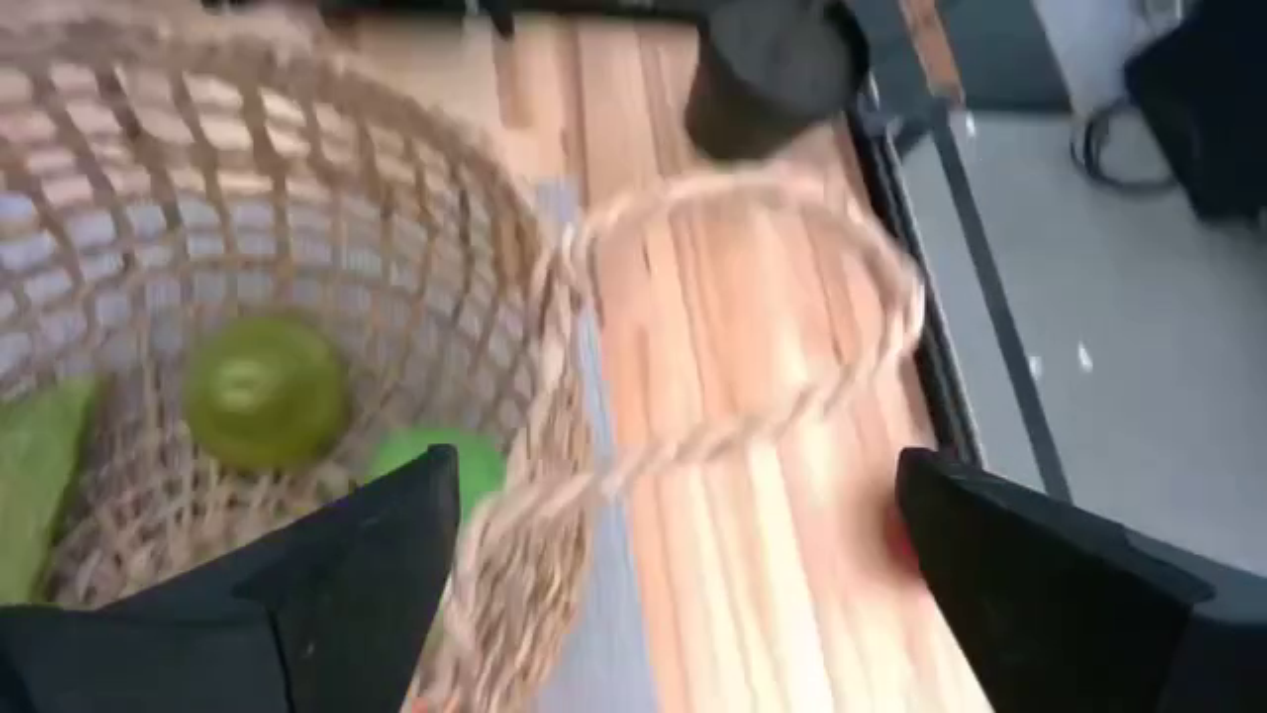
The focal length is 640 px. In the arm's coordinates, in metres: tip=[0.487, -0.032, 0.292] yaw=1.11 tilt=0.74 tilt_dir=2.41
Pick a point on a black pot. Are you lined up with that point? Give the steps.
Black pot: pixel (784, 52)
Going straight down, the gripper lands at: (559, 541)
Error right in the image ≈ 0.148 m
Error up in the image ≈ 0.330 m
Image right, in the arm's axes = (cos(yaw), sin(yaw)) = (cos(1.11), sin(1.11)) = (0.445, 0.896)
Image up, in the arm's axes = (-sin(yaw), cos(yaw)) = (-0.896, 0.445)
Move = error right * image right + error up * image up = 0.148 * (0.445, 0.896) + 0.330 * (-0.896, 0.445) = (-0.230, 0.279) m
New position = tip + move = (0.487, -0.032) + (-0.230, 0.279) = (0.257, 0.247) m
Distance to move = sqrt((-0.230)^2 + 0.279^2) = 0.362 m
Lined up (within 0.02 m)? 0.362 >= 0.02, so no
